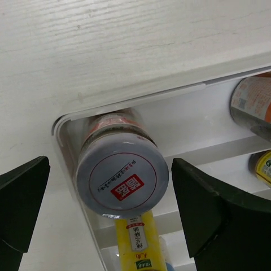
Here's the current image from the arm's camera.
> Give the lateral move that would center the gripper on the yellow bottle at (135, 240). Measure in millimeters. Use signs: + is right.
22
